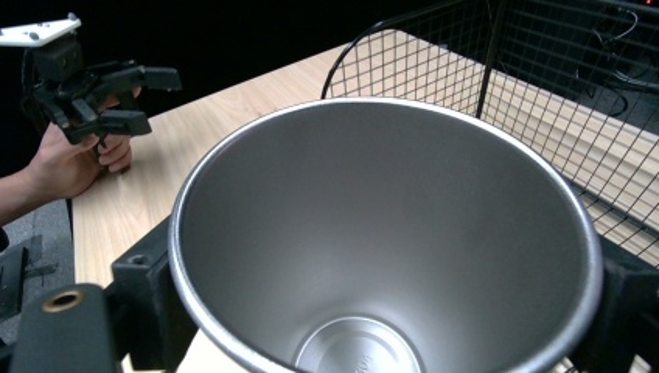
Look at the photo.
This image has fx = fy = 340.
ok so the point at 622,140 and the point at 350,238, which one is further away from the camera in this shot
The point at 622,140 is deeper.
I want to know how far the point at 34,216 is from the point at 622,140. Measure in cm.
Best guess: 187.4 centimetres.
From where this photo was taken, how far away is the point at 104,264 (cm)?
Maybe 33.9 centimetres.
What's the depth to the point at 34,216 (cm)?
Maybe 140.4 centimetres.
Given the point at 655,261 and the point at 31,291, return the one farther from the camera.
The point at 31,291 lies farther out.
Estimate the camera's range to the point at 84,97. Measure in cm.
About 35.2 centimetres from the camera.
If you measured straight from the point at 31,291 to the point at 104,264 with a ruler, what would you get (cm)?
Estimated: 116.6 centimetres.
